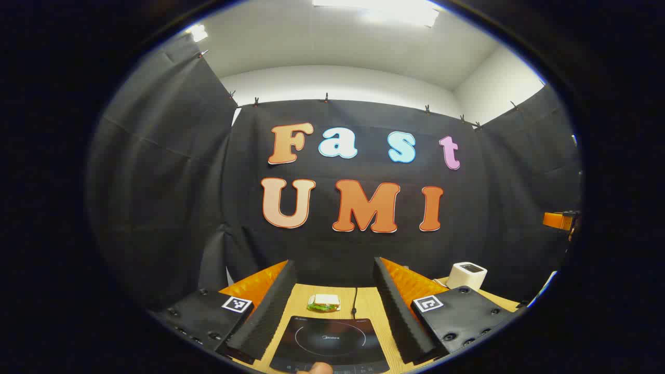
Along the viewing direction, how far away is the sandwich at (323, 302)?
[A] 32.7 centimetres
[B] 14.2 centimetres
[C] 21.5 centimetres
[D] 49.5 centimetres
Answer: [D]
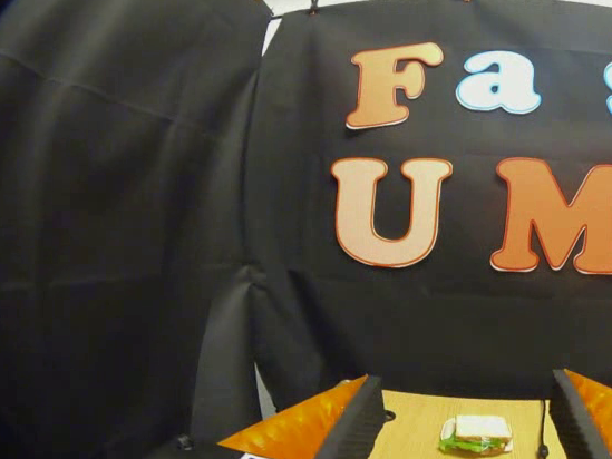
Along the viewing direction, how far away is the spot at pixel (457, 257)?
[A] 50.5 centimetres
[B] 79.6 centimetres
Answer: [B]
